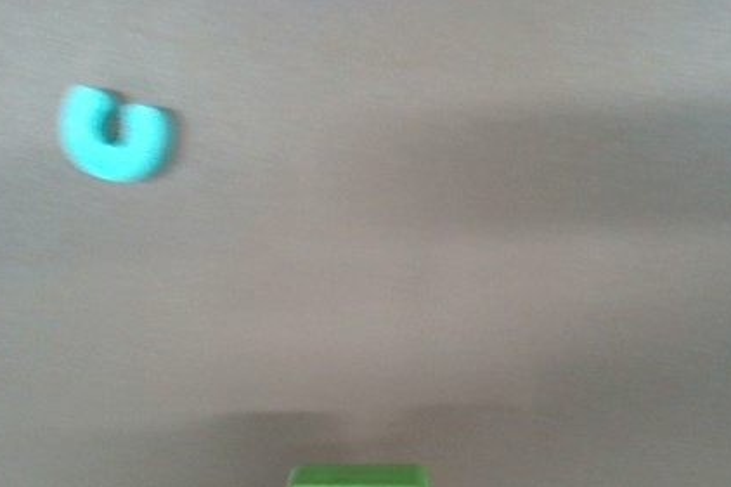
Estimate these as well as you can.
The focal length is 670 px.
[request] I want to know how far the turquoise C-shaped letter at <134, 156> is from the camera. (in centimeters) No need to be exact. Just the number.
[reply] 17
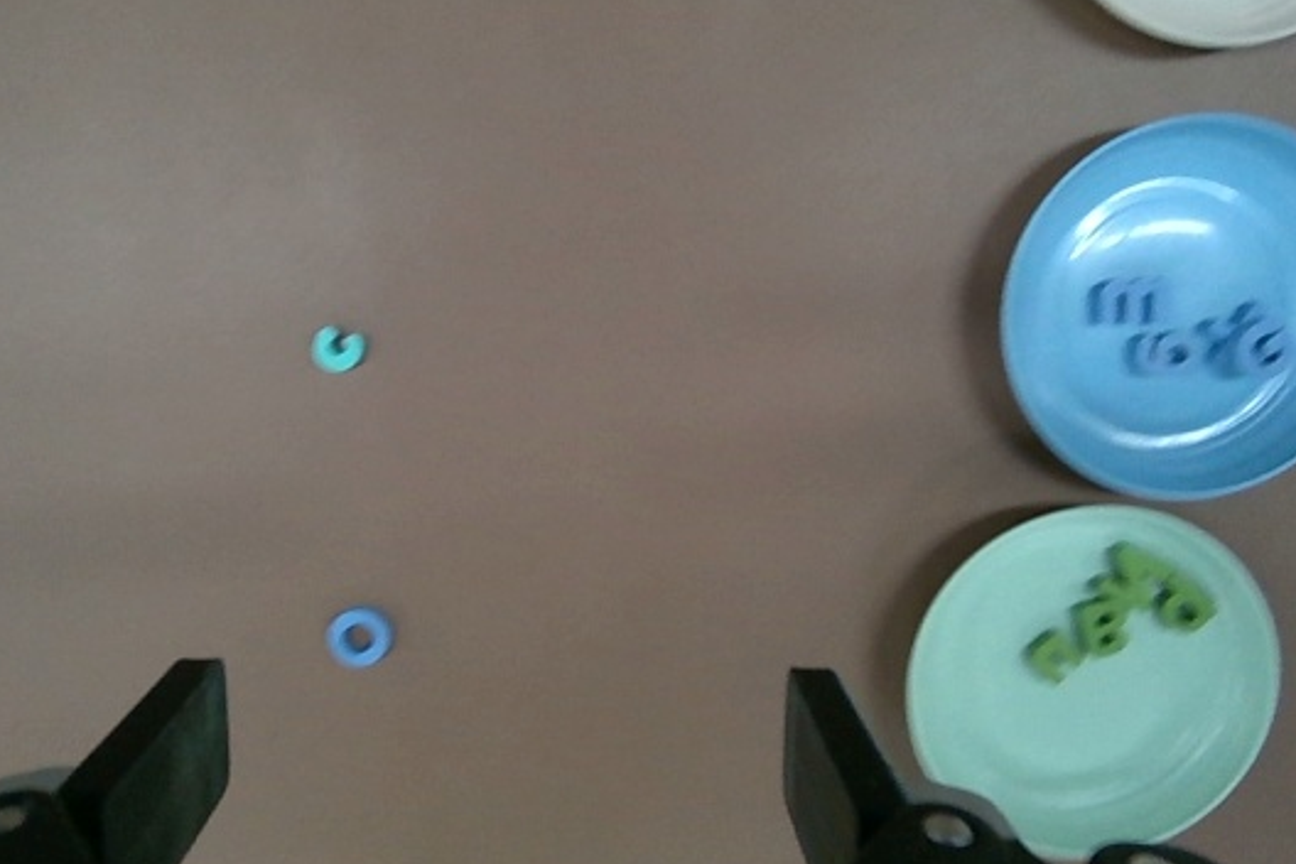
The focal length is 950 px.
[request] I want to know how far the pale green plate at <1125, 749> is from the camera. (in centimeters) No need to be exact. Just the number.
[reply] 53
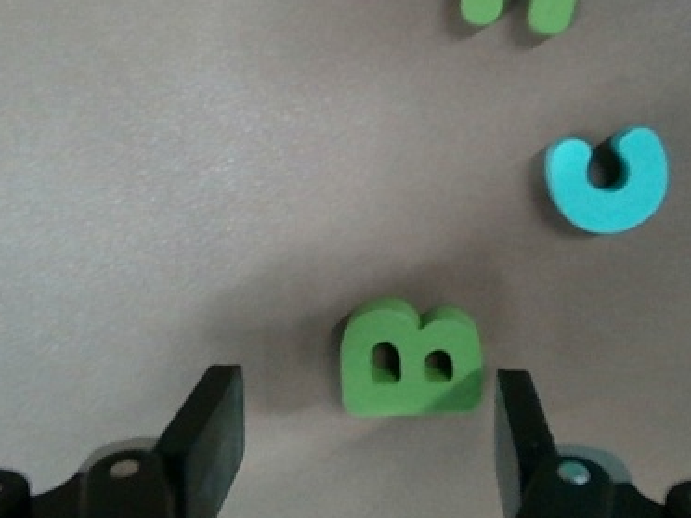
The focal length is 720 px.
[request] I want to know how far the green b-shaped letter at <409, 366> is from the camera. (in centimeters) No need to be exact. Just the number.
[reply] 16
